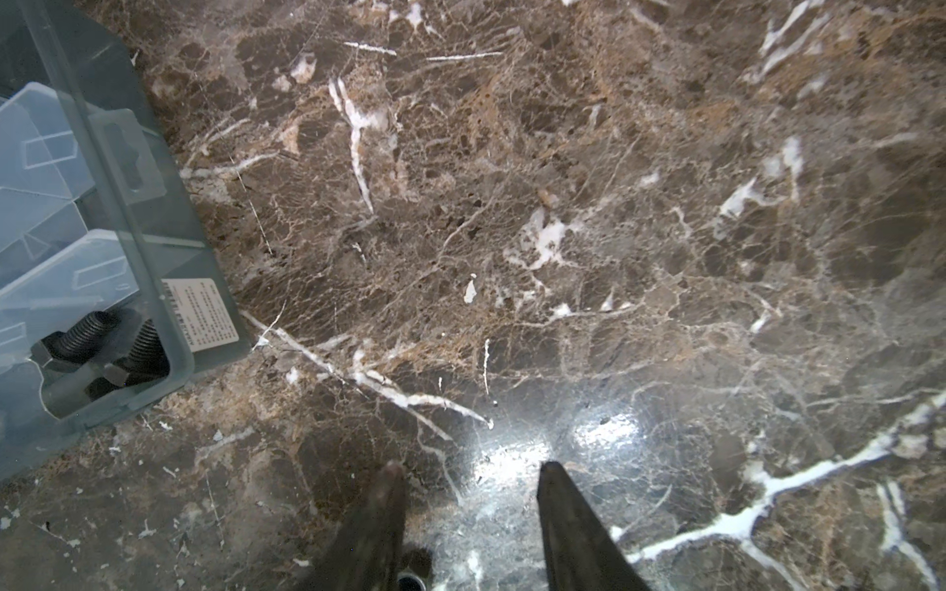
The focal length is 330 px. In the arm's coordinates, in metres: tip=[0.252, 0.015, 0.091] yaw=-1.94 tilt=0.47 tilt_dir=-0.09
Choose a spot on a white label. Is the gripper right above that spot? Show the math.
White label: pixel (195, 298)
Where the gripper would land: (494, 392)
Error right in the picture ≈ -0.147 m
Error up in the picture ≈ 0.046 m
Picture right, in the arm's axes = (cos(yaw), sin(yaw)) = (cos(-1.94), sin(-1.94)) = (-0.361, -0.933)
Picture up, in the arm's axes = (-sin(yaw), cos(yaw)) = (0.933, -0.361)
Move = error right * picture right + error up * picture up = -0.147 * (-0.361, -0.933) + 0.046 * (0.933, -0.361) = (0.096, 0.121) m
New position = tip + move = (0.252, 0.015) + (0.096, 0.121) = (0.348, 0.136) m
Distance to move = sqrt(0.096^2 + 0.121^2) = 0.154 m
Lined up (within 0.02 m)? 0.154 >= 0.02, so no
